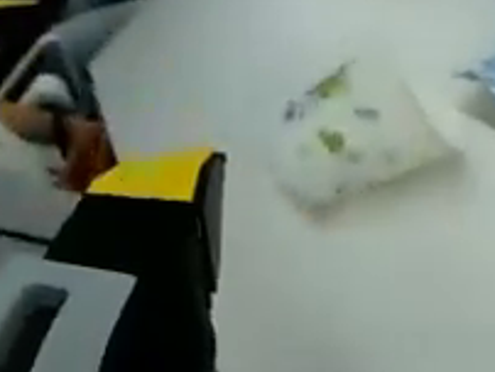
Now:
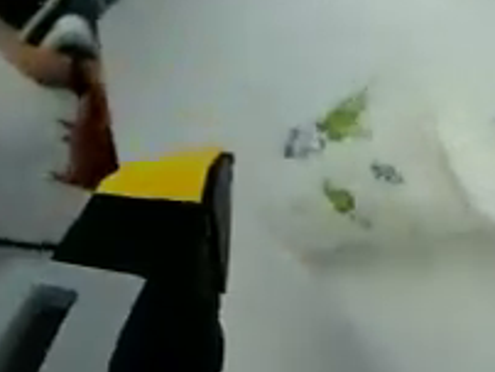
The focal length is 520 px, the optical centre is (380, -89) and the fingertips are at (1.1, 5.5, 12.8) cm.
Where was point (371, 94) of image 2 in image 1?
[351, 60]
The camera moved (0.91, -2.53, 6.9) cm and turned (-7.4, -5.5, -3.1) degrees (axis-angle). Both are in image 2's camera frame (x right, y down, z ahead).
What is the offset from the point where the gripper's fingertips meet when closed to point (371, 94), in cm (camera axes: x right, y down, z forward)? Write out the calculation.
Match in image 1: (351, 60)
Lens distortion: small
With the camera's turn undone = (351, 60) rotated by (7.4, 5.5, 3.1) degrees = (395, -11)
Shift in y = -11 - 94 = -105 px
Pixels from centre = -11 - (-89) = 78 px
Depth = (focal length * move down - pixels from centre * move ahead) / shift = (520 * (-2.53) - 78 * 6.9) / (-105) = (-1315.6 - 538.2) / (-105) = -1853.8 / (-105) = 17.7 cm
Right of the camera ≈ -0.3 cm
Down from the camera ≈ 6.5 cm
Offset = (right, down, depth) - fingertips = (-0.3, 6.5, 17.7) - (1.1, 5.5, 12.8) = (-1.4, 1.0, 4.9) cm
If I closed now, would that point be between the fingertips? no
